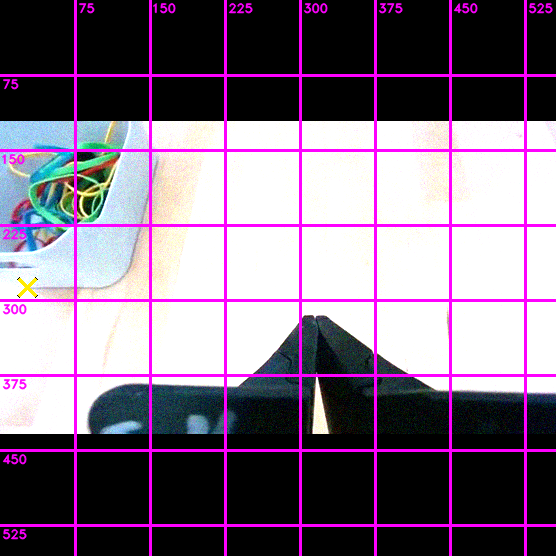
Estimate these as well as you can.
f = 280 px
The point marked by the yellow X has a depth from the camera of 26.6 cm.
